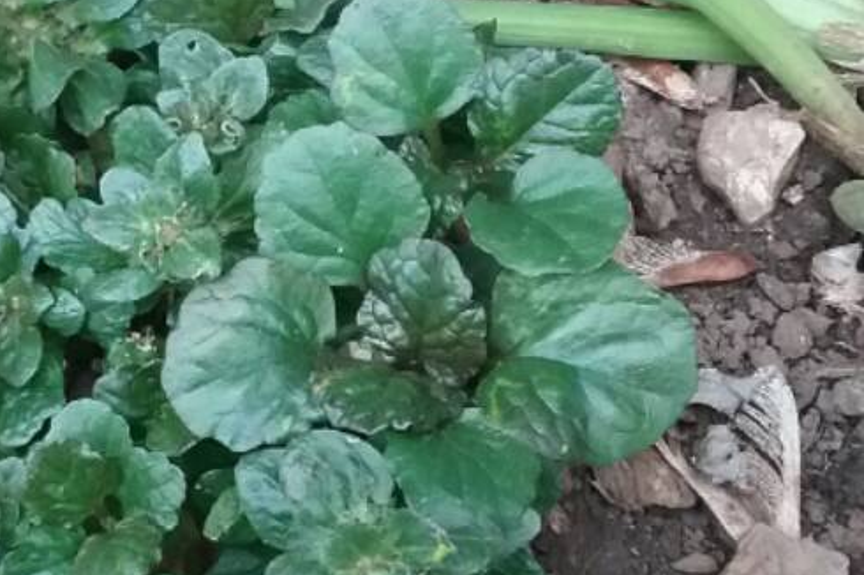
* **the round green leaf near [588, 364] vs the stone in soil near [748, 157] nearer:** round green leaf
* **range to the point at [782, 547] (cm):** 49.0
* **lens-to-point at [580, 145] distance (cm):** 47.6
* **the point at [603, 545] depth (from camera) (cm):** 50.0
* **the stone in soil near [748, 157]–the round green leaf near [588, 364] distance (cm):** 9.5
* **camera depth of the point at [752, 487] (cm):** 50.1
